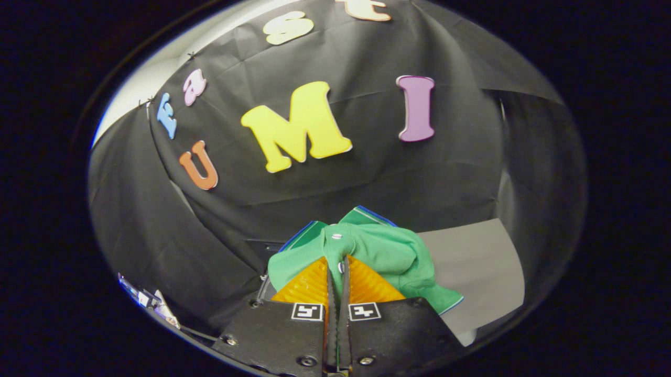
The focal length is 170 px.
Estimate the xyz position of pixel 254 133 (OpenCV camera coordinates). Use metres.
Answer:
(-0.337, -0.258, 0.565)

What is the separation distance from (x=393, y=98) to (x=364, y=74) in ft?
0.452

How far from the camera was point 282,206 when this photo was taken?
774 millimetres

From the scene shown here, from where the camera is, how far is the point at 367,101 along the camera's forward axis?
0.483 metres

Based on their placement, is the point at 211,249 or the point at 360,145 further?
the point at 211,249

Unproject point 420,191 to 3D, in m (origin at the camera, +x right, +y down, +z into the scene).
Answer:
(0.342, 0.004, 0.663)

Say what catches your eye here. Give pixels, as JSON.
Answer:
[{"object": "polo-style shirt", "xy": [382, 251]}]

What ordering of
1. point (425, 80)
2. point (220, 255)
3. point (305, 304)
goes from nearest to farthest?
1. point (305, 304)
2. point (425, 80)
3. point (220, 255)

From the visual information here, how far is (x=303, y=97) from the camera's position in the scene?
0.482 m

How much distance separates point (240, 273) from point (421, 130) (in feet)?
5.358

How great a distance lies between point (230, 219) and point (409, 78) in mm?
1215

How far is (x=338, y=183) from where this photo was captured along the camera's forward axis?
68.1cm

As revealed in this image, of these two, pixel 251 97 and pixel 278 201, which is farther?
pixel 278 201

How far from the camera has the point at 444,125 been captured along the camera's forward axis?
1.610 ft

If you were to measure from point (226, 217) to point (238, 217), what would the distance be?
0.115 metres

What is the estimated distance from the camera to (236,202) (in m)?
0.793

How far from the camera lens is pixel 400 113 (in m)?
0.494

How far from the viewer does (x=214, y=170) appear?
680 millimetres
